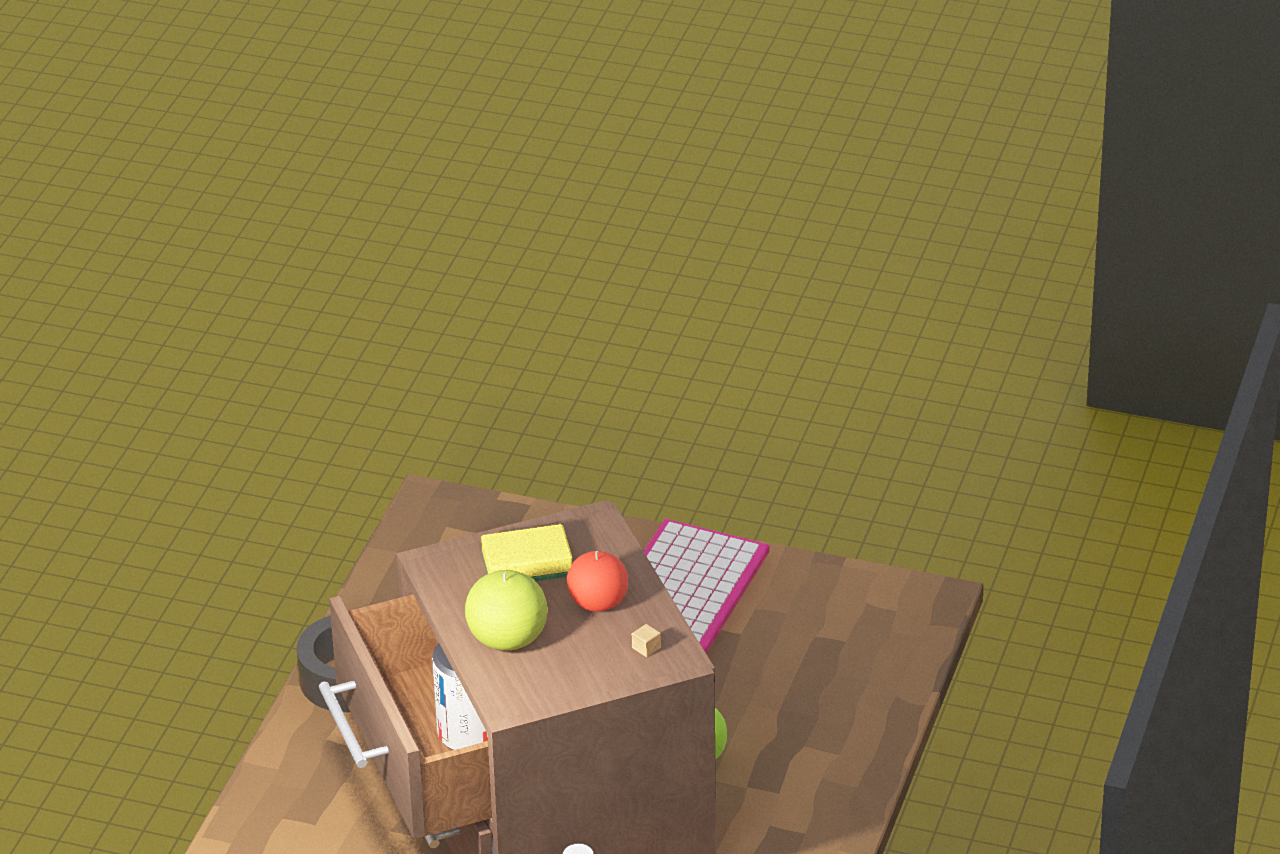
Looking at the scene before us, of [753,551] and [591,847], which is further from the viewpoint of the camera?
[753,551]

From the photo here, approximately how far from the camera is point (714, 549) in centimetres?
470.1

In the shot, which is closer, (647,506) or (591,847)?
(591,847)

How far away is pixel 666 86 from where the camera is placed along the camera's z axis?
21.834 ft

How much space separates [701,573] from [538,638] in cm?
53.0

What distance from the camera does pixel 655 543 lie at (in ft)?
15.457

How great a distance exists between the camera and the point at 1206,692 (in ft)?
13.916

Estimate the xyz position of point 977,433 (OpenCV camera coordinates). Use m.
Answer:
(0.486, 0.009, 5.920)

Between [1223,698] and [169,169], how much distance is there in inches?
101.91

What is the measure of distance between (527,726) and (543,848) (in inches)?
6.72

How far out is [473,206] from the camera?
251.80 inches

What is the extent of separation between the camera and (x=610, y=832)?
13.780 feet

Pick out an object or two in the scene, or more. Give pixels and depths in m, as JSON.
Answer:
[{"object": "cube", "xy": [646, 640], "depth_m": 4.132}]

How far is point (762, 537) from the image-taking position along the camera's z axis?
5.743m

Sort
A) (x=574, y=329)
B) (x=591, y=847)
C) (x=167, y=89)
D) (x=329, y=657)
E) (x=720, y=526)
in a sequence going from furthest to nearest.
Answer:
(x=167, y=89) → (x=574, y=329) → (x=720, y=526) → (x=329, y=657) → (x=591, y=847)

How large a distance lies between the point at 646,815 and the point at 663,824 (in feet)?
0.087

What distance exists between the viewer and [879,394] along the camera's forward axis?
19.677 ft

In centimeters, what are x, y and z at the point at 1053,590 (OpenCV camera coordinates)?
(56.8, 22.4, 564.1)
